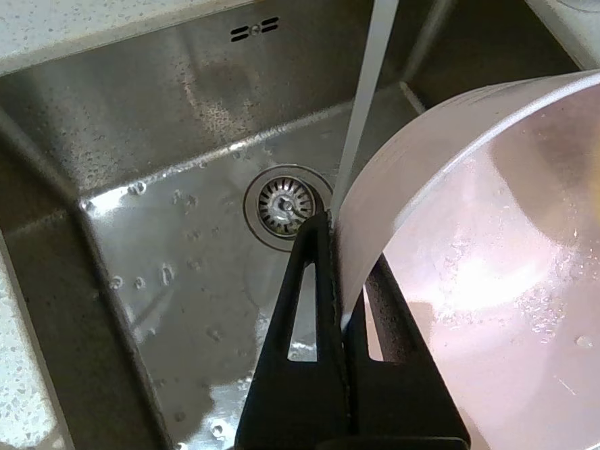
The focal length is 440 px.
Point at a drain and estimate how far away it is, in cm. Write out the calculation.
Location: (288, 193)
Edge pixels: (255, 234), (309, 170)
Apparent span = √((309 − 255)² + (234 − 170)²) = 84 px
Actual span ≈ 11.1 cm
Distance = focal length × actual span ÷ apparent span = 440 × 11.1 ÷ 84 = 58.1 cm
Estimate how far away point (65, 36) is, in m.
0.340
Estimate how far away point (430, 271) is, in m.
0.171
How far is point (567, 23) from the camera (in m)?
0.400
